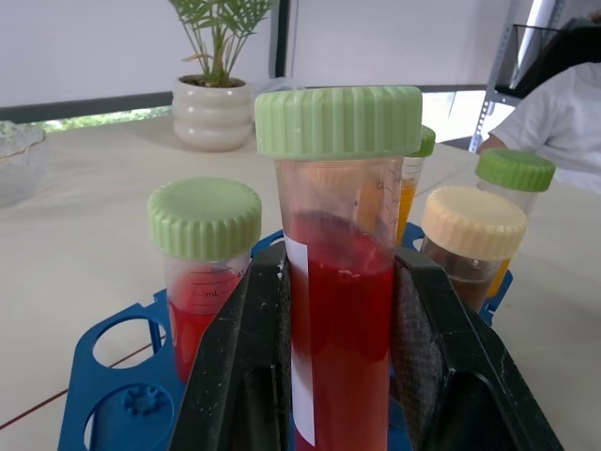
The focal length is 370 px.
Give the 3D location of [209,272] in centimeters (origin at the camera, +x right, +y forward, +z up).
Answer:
(-2.7, 10.9, -1.3)

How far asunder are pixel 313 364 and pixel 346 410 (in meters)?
0.01

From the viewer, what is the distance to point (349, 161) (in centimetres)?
7.1

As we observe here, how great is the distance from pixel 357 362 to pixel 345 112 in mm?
55

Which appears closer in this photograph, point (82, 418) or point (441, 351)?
point (441, 351)

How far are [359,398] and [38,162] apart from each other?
1.365 feet

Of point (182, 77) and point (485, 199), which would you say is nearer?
point (485, 199)

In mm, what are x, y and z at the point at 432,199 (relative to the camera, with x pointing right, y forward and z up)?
(46, 130, 10)

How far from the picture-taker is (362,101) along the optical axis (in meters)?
0.07

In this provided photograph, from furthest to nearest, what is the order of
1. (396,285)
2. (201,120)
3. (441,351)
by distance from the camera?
(201,120) > (396,285) > (441,351)

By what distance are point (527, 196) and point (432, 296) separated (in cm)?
14.1

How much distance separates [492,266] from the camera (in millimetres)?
128

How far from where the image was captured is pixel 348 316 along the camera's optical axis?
3.17 inches

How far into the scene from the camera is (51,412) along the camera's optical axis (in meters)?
0.17

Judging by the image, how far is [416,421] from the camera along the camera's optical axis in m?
0.07

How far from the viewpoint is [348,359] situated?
8.4 cm

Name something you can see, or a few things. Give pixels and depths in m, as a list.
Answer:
- red test tube [338, 320]: 0.081 m
- white sleeve [554, 123]: 0.878 m

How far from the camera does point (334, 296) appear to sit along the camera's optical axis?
0.08 meters
